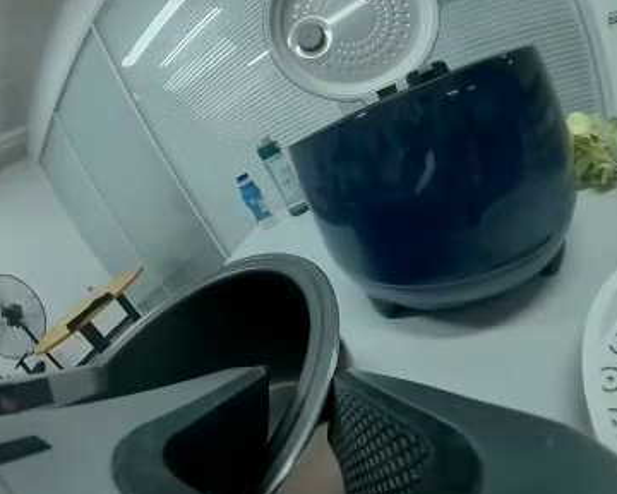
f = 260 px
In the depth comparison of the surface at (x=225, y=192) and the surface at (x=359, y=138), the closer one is the surface at (x=359, y=138).
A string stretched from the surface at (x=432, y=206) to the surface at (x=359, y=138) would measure 0.069m.
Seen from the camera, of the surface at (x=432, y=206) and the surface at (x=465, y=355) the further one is the surface at (x=465, y=355).
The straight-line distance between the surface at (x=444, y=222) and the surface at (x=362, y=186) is 0.064m.
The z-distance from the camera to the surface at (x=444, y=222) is 0.171m.
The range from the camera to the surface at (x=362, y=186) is 0.186m.
